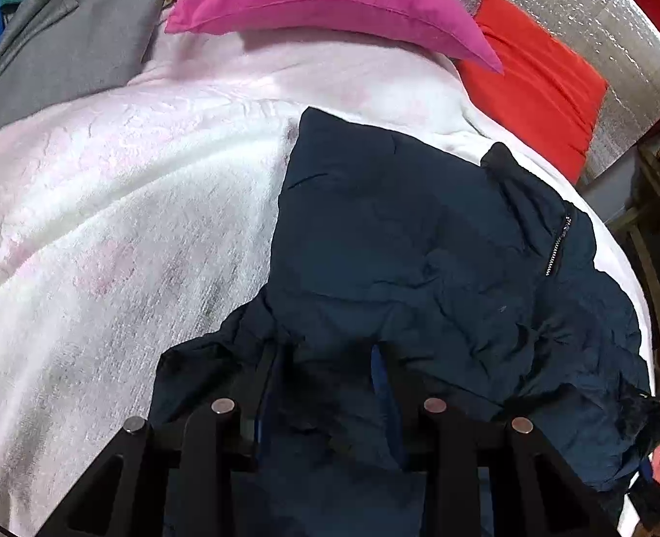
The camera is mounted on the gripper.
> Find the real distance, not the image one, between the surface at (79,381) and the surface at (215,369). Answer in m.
0.080 meters.
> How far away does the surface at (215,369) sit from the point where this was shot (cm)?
11.7 centimeters.
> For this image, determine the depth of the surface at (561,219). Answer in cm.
21.3 centimeters.
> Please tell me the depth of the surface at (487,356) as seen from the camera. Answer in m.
0.127 meters.
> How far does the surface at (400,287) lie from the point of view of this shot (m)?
0.133 meters.
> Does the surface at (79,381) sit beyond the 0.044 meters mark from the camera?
Yes.
